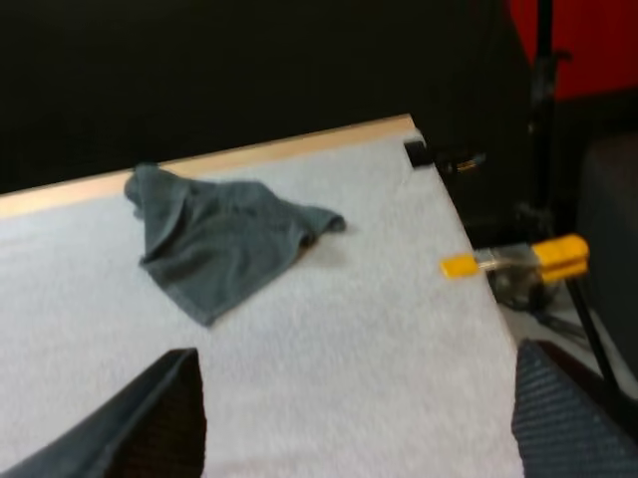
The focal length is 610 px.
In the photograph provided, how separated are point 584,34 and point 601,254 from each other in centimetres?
52.7

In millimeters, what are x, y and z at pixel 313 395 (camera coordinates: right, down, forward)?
(-11, 128, 527)

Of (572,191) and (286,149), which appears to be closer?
(286,149)

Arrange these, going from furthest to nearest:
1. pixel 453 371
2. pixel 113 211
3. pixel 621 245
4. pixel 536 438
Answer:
pixel 621 245
pixel 113 211
pixel 453 371
pixel 536 438

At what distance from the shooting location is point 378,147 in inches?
32.36

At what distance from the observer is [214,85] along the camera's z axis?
4.330 ft

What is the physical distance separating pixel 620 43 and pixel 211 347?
1271 mm

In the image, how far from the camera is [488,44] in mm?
1343

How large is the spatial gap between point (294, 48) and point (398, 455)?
3.362 ft

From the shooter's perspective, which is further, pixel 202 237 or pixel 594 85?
pixel 594 85

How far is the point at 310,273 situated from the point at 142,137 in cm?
85.9

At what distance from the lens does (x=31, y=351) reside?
618 millimetres

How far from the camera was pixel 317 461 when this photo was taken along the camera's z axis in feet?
1.574

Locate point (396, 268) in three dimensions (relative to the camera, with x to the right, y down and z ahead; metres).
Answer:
(0.073, 0.021, 0.635)

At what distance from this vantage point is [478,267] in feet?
2.021

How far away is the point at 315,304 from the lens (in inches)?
24.08

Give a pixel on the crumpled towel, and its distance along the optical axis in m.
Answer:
(214, 240), 0.704 m

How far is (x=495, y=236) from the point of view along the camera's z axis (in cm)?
166.1
